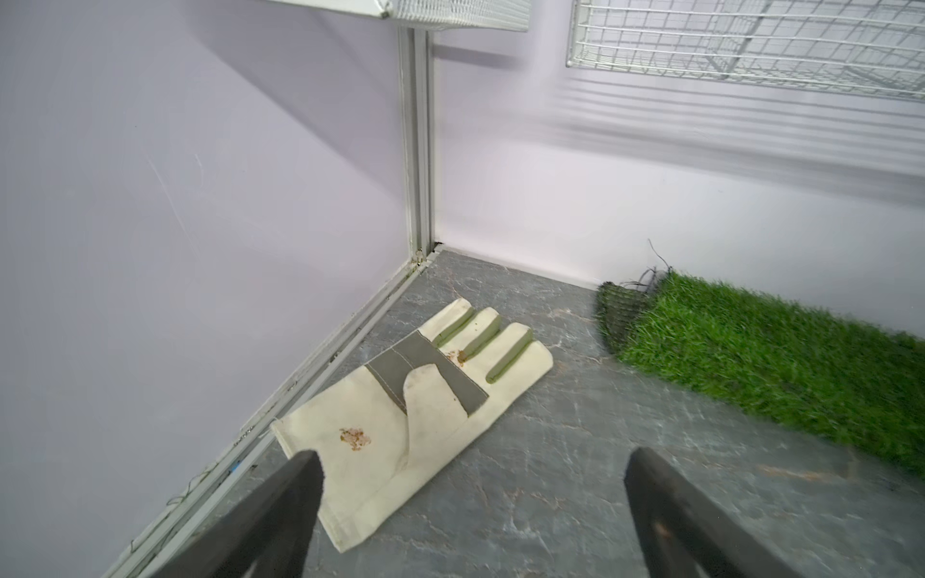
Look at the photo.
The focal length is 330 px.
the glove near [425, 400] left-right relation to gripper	left
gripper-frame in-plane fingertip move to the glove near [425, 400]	left: 3.9 cm and down: 14.4 cm
